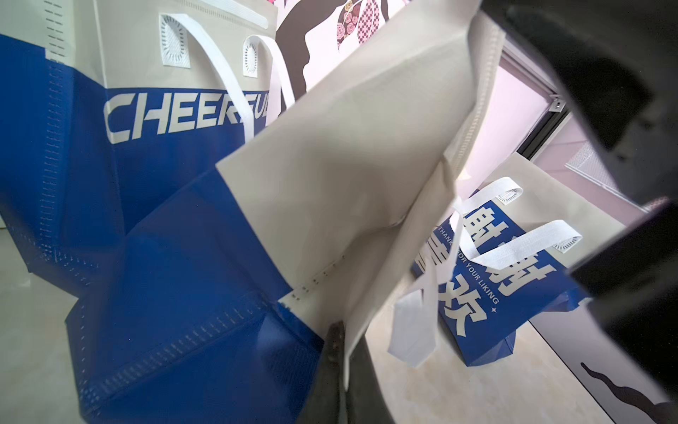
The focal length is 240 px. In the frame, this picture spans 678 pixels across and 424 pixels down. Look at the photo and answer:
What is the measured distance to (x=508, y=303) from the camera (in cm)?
30.4

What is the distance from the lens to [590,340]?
488 millimetres

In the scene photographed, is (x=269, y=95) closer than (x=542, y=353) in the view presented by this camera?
Yes

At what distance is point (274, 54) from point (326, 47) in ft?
0.64

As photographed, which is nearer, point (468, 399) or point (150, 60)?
point (150, 60)

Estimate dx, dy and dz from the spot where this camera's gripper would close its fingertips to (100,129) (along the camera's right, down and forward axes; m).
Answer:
(-0.147, -0.093, 0.048)

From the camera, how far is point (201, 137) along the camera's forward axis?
8.11 inches

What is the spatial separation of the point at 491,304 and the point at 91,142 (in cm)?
42.3

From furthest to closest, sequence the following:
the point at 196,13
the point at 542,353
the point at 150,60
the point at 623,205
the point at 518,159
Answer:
the point at 623,205, the point at 542,353, the point at 518,159, the point at 196,13, the point at 150,60

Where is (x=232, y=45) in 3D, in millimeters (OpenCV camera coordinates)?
(-100, -135, 216)

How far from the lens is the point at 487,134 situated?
615mm

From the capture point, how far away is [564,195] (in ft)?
1.04

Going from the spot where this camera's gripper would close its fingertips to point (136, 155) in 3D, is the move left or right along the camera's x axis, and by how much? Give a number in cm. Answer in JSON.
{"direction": "left", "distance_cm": 14.1}

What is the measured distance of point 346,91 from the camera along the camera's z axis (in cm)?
7.5

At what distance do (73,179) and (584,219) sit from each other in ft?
1.62

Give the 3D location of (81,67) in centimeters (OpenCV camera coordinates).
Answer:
(-14.0, -6.9, 12.7)

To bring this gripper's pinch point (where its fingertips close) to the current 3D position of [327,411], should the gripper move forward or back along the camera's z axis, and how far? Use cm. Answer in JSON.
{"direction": "back", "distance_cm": 3.8}

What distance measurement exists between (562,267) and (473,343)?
14.5 cm

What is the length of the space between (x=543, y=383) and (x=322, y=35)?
2.131 ft

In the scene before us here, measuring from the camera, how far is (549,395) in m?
0.37

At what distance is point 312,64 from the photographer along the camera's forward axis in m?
0.42

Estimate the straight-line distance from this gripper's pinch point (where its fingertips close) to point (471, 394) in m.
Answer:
0.34

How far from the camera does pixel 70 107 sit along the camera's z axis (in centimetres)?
13.3

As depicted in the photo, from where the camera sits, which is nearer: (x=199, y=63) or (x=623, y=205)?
(x=199, y=63)

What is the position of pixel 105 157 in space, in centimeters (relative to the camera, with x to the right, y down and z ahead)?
(-14.9, -2.8, 15.0)

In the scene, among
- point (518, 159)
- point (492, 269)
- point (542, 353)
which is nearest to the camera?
point (492, 269)

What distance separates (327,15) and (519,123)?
54.9 centimetres
